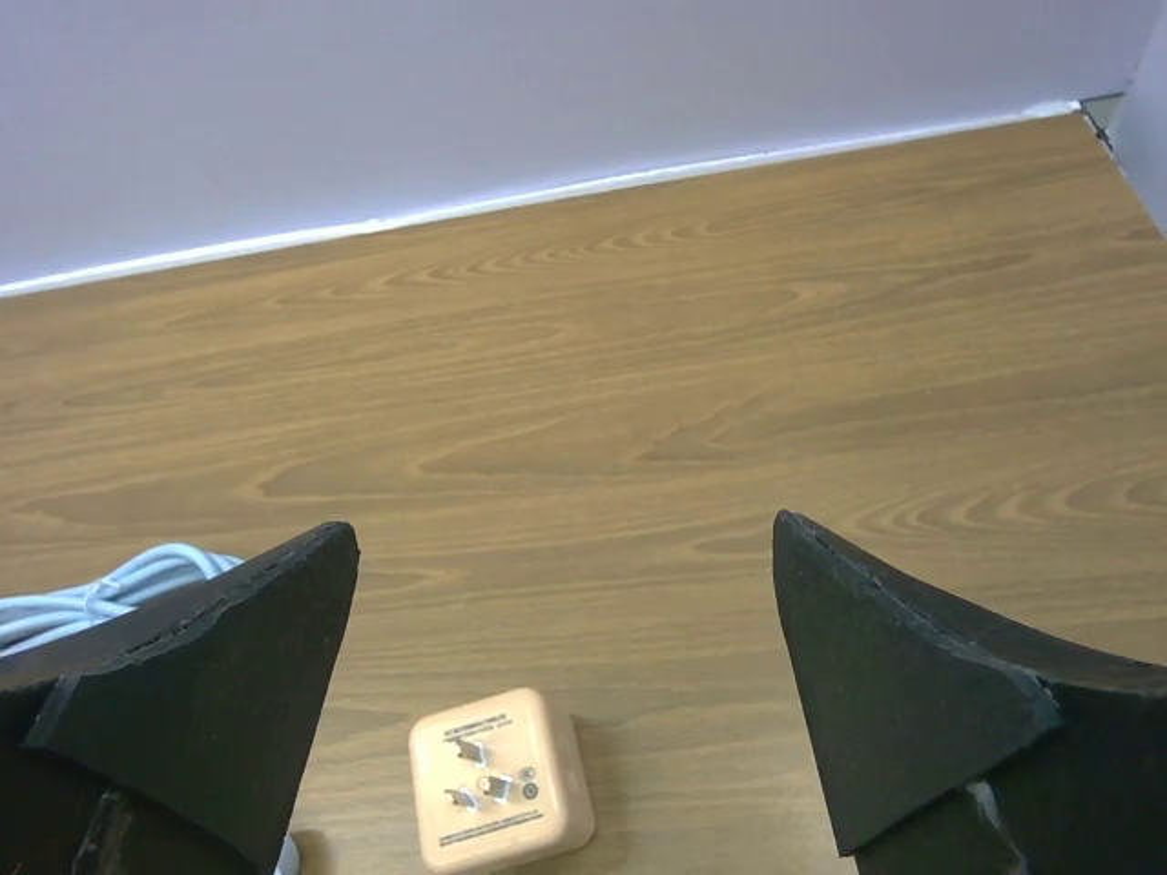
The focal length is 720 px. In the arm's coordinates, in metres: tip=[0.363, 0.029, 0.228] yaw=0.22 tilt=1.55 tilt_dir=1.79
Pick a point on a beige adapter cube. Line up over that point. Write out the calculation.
Beige adapter cube: pixel (500, 788)
Spot straight below the gripper: (683, 782)
Error right in the image ≈ -0.061 m
Error up in the image ≈ -0.012 m
Image right, in the arm's axes = (cos(yaw), sin(yaw)) = (cos(0.22), sin(0.22)) = (0.976, 0.218)
Image up, in the arm's axes = (-sin(yaw), cos(yaw)) = (-0.218, 0.976)
Move = error right · image right + error up · image up = -0.061 · (0.976, 0.218) + (-0.012) · (-0.218, 0.976) = (-0.057, -0.025) m
Goal = tip + move = (0.363, 0.029) + (-0.057, -0.025) = (0.306, 0.004) m
Distance to move = √((-0.057)² + (-0.025)²) = 0.062 m
Already lined up (within 0.02 m)? 0.062 ≥ 0.02, so no
